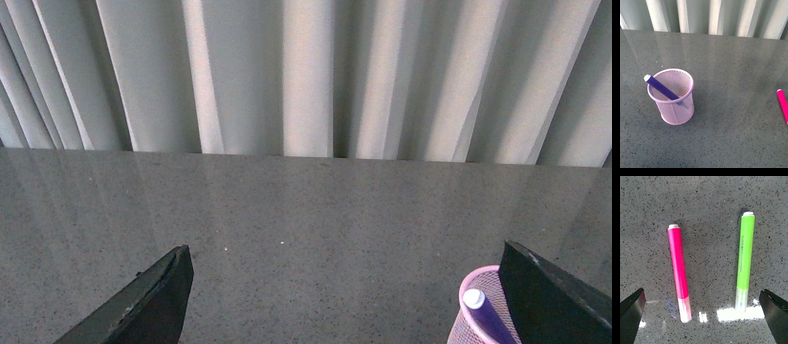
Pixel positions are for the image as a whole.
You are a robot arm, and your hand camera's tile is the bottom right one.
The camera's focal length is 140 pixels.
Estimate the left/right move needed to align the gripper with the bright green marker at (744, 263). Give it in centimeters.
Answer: About 6.1cm right, I think.
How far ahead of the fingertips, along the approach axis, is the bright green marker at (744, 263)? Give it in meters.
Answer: Roughly 0.074m.
